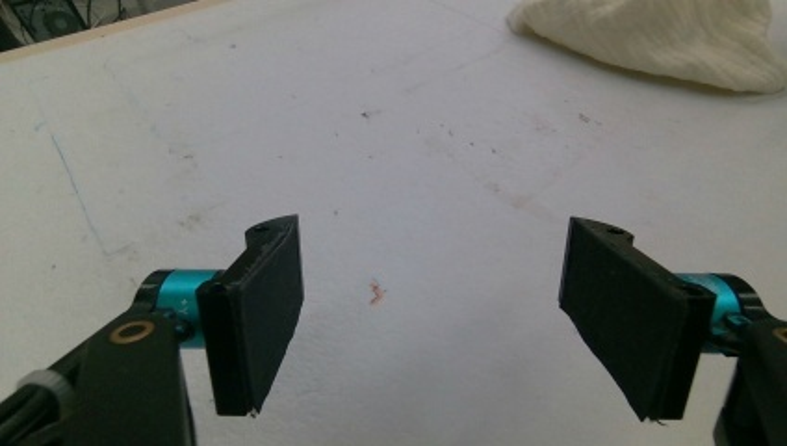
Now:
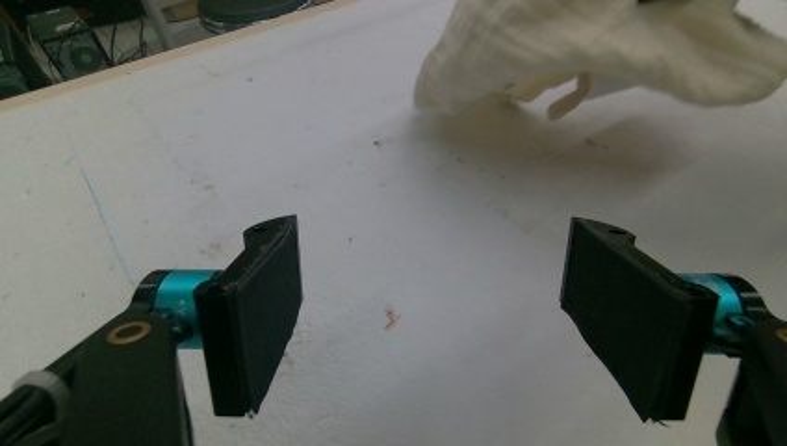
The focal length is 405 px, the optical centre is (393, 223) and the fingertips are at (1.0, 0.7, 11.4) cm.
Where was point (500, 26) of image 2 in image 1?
out of view
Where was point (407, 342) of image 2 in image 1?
[393, 318]
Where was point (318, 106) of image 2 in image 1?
[304, 75]
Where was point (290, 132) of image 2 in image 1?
[275, 102]
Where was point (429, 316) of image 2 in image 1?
[416, 292]
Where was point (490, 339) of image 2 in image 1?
[479, 315]
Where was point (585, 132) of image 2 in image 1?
[578, 107]
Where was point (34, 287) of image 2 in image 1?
[0, 257]
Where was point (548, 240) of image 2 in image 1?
[539, 216]
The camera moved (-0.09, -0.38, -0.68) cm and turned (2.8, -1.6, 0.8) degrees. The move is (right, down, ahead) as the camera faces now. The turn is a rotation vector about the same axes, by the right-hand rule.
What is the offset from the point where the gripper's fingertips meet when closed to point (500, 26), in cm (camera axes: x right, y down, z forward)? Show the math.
Same point in image 1: out of view, so can't triangulate
Depth ≈ 21.4 cm
Right of the camera = (x - centre x) * depth / focal length = (500 - 393) * 21.4 / 405 = 5.7 cm
Down from the camera = (y - centre y) * depth / focal length = (26 - 223) * 21.4 / 405 = -10.4 cm
From the fingertips = (right, down, depth) - fingertips = (5.7, -10.4, 21.4) - (1.0, 0.7, 11.4) = (4.7, -11.1, 10.0) cm
Is that point where the fingertips would close? no
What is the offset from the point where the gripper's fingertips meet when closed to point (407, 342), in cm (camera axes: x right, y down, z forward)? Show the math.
Same point in image 1: (393, 318)
Lens distortion: small
Without the rotation = (393, 318) rotated by (-2.8, 1.6, -0.8) degrees = (406, 339)
Parallax in y = 339 - 342 = -3 px, too small to triangulate
Depth ≈ 18.0 cm
Right of the camera = (x - centre x) * depth / focal length = (407 - 393) * 18.0 / 405 = 0.6 cm
Down from the camera = (y - centre y) * depth / focal length = (342 - 223) * 18.0 / 405 = 5.3 cm
From the fingertips = (right, down, depth) - fingertips = (0.6, 5.3, 18.0) - (1.0, 0.7, 11.4) = (-0.4, 4.6, 6.6) cm
Is that point where the fingertips would close? no
